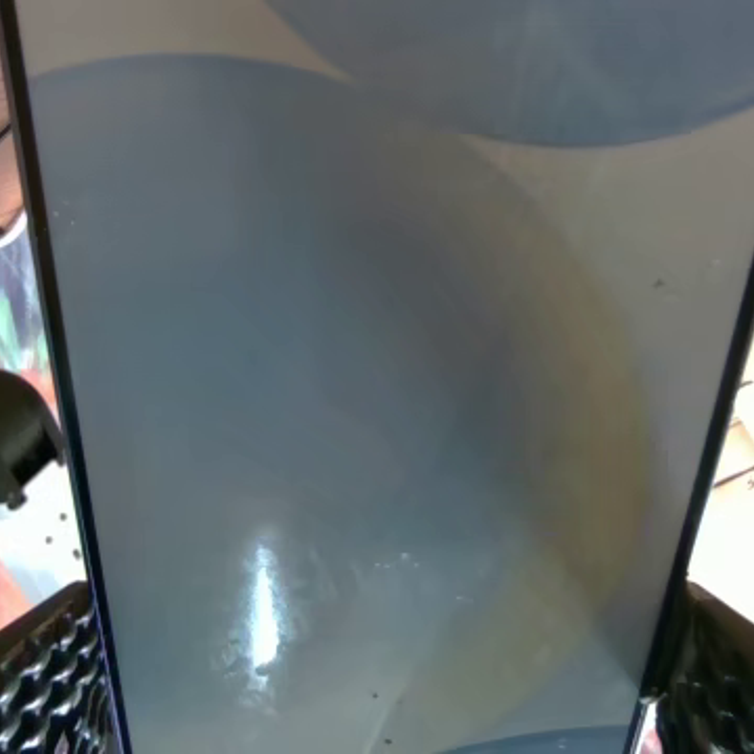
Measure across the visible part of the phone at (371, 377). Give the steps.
Real span: about 7.8 cm
Opposite edges: (57, 377), (738, 377)
Span in pixels = 738 - 57 = 681 px
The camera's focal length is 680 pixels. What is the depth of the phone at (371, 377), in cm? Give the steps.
Distance = focal length * real span / span in pixels = 680 * 7.8 / 681 = 7.8 cm
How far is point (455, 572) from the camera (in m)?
0.087
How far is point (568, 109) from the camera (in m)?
0.068
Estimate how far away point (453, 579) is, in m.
0.087
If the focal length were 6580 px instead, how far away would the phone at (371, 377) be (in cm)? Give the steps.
Distance = focal length * real span / span in pixels = 6580 * 7.8 / 681 = 75.4 cm
